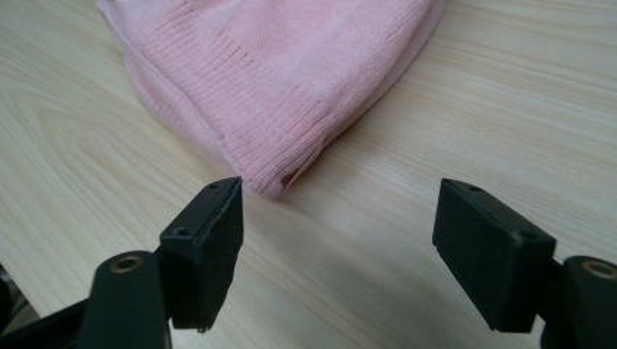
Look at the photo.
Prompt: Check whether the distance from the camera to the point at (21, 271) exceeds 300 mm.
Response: no

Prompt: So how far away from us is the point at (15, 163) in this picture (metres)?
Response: Approximately 0.195 m.

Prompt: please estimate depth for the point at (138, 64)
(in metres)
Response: That's 0.170 m.

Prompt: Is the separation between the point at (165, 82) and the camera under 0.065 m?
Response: no

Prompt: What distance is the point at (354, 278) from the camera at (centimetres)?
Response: It's 12.2 cm away.

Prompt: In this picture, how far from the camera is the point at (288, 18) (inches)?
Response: Somewhere near 6.6 in.

